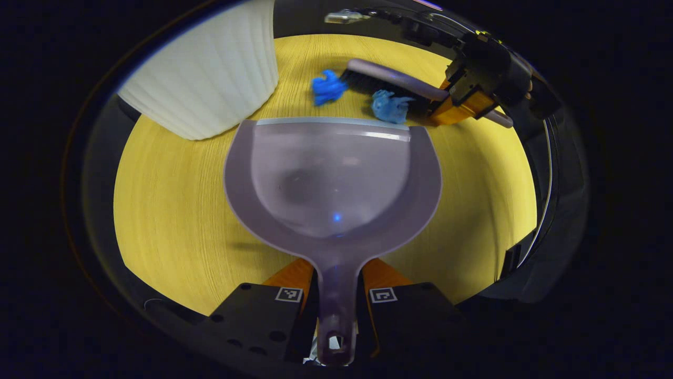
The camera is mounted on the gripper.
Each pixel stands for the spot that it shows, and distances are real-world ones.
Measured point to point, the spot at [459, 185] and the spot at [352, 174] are 143mm apart.
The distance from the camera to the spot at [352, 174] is 157mm.
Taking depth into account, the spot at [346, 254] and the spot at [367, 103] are 196mm apart.
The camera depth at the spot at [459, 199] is 166mm.
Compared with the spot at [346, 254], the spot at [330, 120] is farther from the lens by 38mm.
